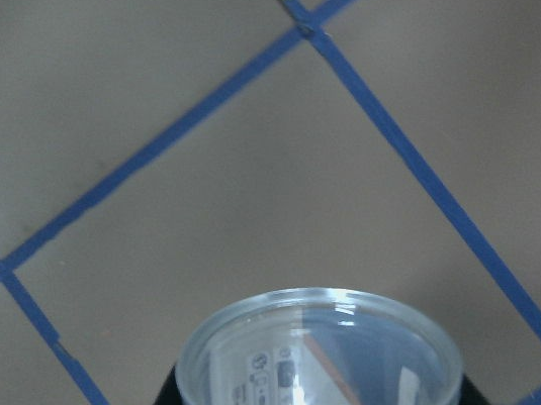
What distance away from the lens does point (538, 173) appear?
26.2cm

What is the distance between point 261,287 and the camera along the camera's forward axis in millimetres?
276

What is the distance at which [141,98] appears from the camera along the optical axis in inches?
11.05

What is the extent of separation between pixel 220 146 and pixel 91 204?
0.086 meters

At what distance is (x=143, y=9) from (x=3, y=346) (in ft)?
0.733

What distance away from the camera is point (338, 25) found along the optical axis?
27.0cm

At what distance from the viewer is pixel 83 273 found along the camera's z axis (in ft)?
0.937

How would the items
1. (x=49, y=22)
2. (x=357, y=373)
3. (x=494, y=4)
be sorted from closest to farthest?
(x=357, y=373), (x=494, y=4), (x=49, y=22)

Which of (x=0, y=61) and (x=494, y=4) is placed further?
(x=0, y=61)

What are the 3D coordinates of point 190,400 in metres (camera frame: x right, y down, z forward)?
(-0.020, 0.050, 0.119)

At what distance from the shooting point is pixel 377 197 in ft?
0.885

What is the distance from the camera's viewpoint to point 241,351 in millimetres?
160

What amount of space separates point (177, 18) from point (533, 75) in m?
0.206

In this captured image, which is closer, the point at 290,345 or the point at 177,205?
the point at 290,345

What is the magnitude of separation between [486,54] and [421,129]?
55 millimetres

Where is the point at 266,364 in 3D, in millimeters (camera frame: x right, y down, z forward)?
(-1, 55, 159)

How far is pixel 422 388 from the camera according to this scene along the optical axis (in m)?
0.137

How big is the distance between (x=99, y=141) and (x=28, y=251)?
81 mm

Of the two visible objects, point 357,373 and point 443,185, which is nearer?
point 357,373

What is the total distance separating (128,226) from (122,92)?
8.1 cm

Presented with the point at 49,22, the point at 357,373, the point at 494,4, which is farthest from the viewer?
the point at 49,22

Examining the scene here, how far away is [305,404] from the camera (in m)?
0.153

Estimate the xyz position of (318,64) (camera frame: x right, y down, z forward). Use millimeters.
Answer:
(27, -80, 271)
